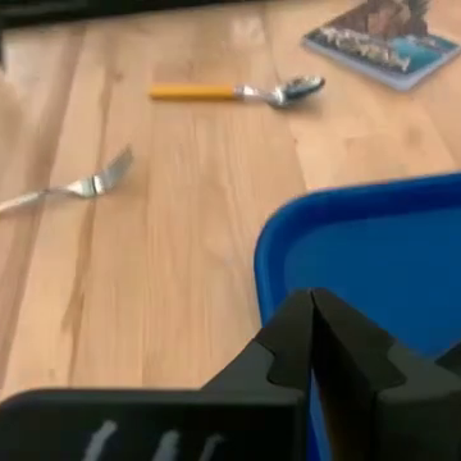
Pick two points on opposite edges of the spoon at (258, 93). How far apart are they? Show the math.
Physical span ~ 16.5 cm
Edge pixels: (164, 99), (318, 90)
Apparent span = sqrt((318 - 164)**2 + (99 - 90)**2) = 154 px
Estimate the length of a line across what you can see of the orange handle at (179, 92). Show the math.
Physical span ~ 9.3 cm
Edge pixels: (150, 92), (234, 92)
Apparent span = 234 - 150 = 84 px
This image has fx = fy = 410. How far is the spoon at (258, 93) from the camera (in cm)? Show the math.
Depth = focal length * physical span / apparent span = 410 * 16.5 / 154 = 43.9 cm
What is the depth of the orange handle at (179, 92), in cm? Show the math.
Depth = focal length * physical span / apparent span = 410 * 9.3 / 84 = 45.4 cm
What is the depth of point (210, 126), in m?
0.419
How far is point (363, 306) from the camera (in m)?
0.293
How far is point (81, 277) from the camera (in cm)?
31.8
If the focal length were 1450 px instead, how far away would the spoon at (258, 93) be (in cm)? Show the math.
Depth = focal length * physical span / apparent span = 1450 * 16.5 / 154 = 155.4 cm
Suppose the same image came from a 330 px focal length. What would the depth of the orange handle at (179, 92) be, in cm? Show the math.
Depth = focal length * physical span / apparent span = 330 * 9.3 / 84 = 36.5 cm
